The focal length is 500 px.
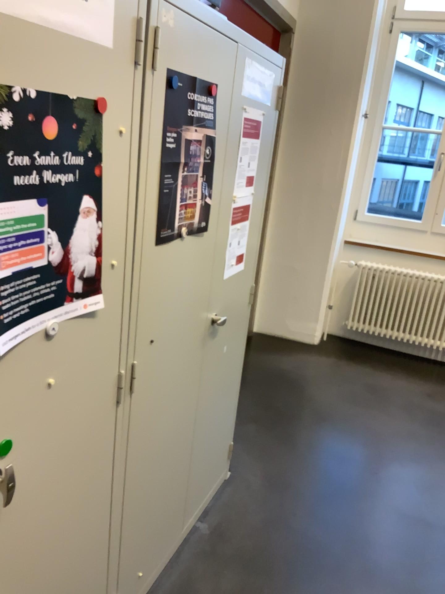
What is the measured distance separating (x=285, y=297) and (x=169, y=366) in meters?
2.77

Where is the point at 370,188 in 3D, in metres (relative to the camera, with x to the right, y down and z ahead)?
(1.29, -0.89, 4.32)

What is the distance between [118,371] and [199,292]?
0.50 meters

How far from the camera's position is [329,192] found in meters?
3.89

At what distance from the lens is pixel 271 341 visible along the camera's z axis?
4242 millimetres

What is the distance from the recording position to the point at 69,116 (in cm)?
88

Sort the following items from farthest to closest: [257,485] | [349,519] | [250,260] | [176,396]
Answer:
[257,485], [349,519], [250,260], [176,396]

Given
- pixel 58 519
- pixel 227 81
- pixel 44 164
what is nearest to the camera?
pixel 44 164

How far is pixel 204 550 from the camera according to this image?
2.00 m

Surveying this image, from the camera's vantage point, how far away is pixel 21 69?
2.51 ft

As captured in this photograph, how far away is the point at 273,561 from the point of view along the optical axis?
1.98 meters

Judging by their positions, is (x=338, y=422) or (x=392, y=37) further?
(x=392, y=37)

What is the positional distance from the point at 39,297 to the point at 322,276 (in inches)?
133

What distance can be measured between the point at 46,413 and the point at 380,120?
12.9 ft

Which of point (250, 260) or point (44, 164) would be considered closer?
point (44, 164)

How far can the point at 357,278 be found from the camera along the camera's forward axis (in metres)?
4.22

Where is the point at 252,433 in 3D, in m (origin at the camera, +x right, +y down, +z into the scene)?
(0.18, 0.82, 2.83)

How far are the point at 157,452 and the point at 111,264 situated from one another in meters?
0.77

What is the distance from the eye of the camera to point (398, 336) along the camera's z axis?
4188mm

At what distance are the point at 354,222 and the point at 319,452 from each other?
2.25 metres

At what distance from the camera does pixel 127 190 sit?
44.1 inches

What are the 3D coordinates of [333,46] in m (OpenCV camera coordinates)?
(0.82, -1.78, 3.63)

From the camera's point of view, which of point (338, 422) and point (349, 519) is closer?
point (349, 519)
